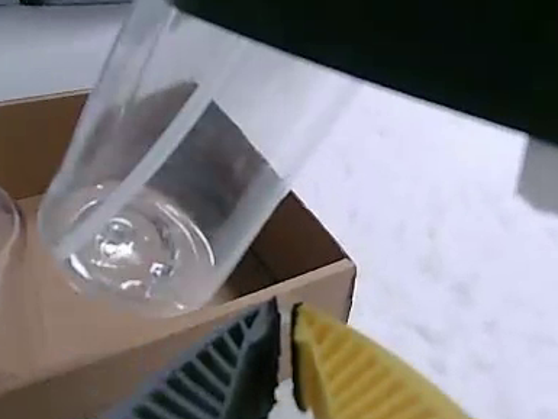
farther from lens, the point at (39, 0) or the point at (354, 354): point at (39, 0)
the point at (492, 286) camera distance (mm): 281
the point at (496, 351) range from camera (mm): 256
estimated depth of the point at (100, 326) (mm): 263
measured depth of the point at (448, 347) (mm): 256
